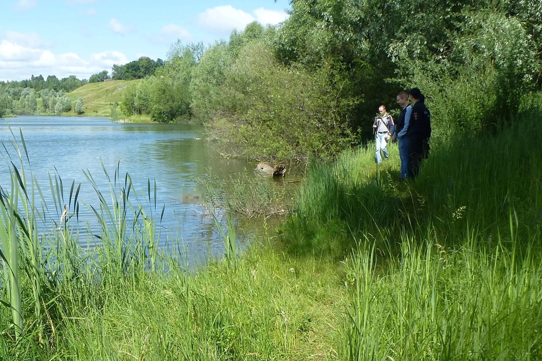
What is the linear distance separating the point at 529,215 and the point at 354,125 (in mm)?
19081

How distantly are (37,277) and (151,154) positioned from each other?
27.4 m

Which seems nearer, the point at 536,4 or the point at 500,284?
the point at 500,284

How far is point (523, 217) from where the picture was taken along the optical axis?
3777mm

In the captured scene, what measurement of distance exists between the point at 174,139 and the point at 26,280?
40.2 meters

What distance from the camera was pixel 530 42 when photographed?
591 inches

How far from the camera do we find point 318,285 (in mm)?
4866

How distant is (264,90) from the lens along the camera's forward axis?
22.8m

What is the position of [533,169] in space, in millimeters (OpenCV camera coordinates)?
(2227, -93, 4910)

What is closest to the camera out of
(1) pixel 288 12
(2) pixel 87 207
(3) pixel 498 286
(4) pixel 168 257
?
(3) pixel 498 286

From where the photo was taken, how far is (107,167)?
24.5m

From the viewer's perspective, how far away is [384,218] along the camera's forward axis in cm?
661

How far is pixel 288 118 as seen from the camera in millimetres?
21936

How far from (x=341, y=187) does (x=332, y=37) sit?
1498cm

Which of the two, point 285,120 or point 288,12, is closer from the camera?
point 285,120

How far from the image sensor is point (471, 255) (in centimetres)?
328

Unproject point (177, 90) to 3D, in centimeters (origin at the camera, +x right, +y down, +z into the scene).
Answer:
(-1251, -1209, 7849)

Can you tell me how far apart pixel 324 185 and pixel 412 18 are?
1115 centimetres

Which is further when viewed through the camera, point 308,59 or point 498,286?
point 308,59

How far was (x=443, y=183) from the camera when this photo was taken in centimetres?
627

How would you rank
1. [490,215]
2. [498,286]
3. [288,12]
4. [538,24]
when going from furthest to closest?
[288,12] → [538,24] → [490,215] → [498,286]

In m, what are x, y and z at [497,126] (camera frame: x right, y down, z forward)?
(3.94, -0.95, 10.12)

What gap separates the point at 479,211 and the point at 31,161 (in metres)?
26.1
